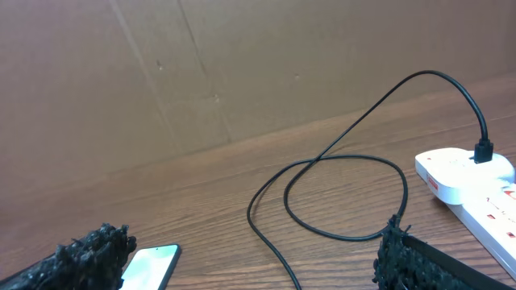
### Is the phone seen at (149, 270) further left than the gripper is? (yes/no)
Yes

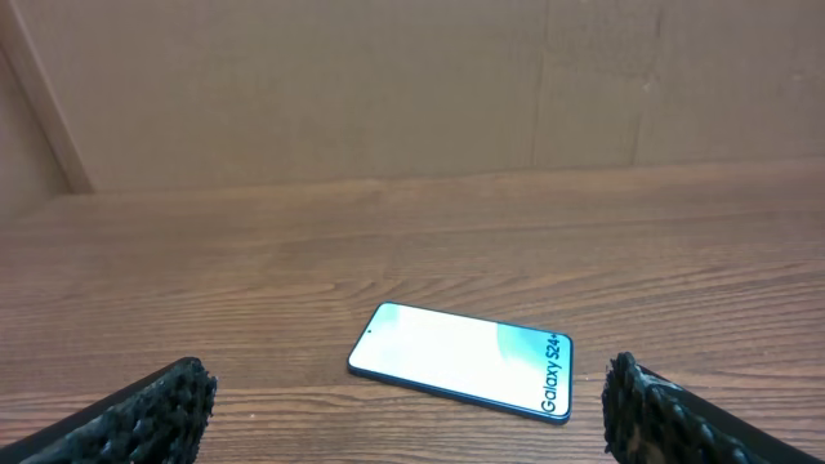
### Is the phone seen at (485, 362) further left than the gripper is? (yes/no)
No

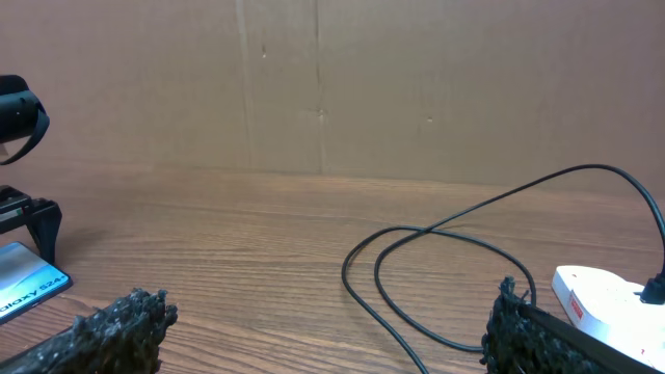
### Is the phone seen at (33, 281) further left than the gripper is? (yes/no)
Yes

